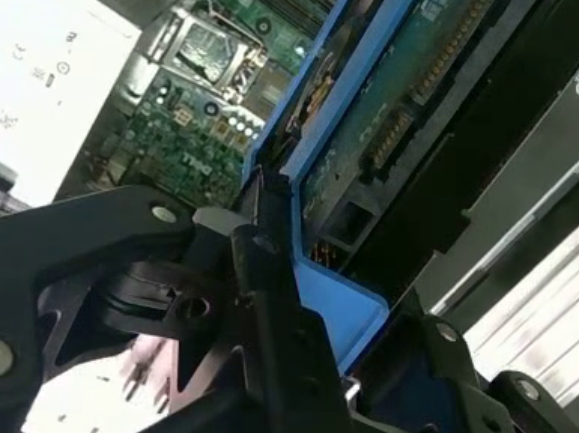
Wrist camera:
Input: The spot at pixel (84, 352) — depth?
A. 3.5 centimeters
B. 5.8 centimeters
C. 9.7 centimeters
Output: C.
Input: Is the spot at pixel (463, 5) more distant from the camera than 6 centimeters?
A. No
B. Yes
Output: B.
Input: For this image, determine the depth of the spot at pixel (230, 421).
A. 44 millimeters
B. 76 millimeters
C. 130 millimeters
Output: B.
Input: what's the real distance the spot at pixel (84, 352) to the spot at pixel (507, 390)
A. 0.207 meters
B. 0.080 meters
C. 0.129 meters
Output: B.
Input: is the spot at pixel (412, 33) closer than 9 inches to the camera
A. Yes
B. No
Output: A.
